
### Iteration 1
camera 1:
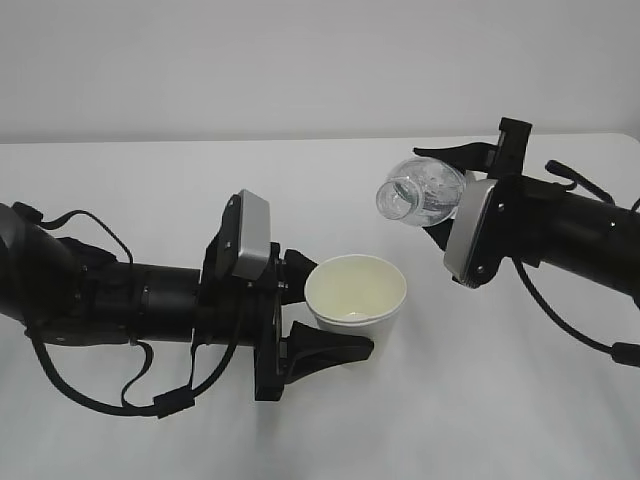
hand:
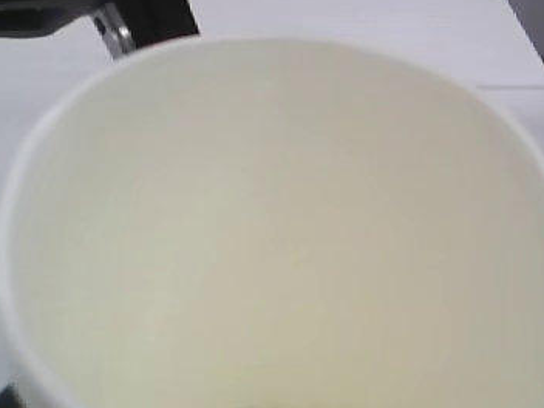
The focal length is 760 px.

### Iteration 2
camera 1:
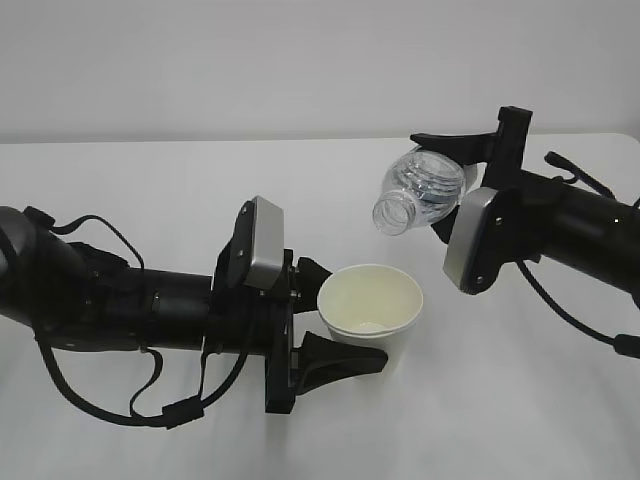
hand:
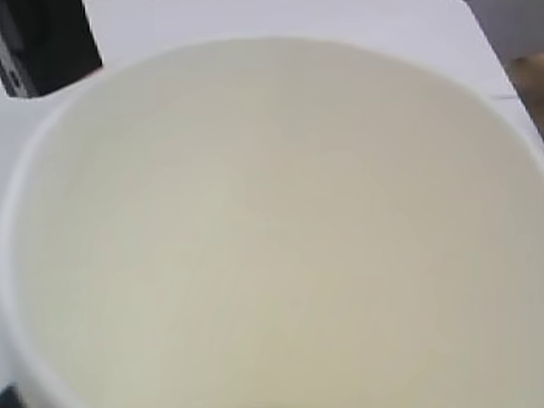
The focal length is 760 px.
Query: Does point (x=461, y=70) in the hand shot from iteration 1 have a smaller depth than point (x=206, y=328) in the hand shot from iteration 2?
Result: No.
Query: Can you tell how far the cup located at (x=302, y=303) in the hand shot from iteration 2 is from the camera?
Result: 13.2 centimeters.
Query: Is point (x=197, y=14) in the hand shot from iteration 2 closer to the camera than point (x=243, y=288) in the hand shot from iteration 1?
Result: No.
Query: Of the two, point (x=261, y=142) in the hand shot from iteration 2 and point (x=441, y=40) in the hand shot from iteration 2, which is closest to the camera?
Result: Point (x=261, y=142) in the hand shot from iteration 2.
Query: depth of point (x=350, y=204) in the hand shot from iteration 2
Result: 11.7 centimeters.
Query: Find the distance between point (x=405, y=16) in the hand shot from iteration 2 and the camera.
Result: 51.1 centimeters.
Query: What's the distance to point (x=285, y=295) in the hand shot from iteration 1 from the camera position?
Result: 13.2 centimeters.
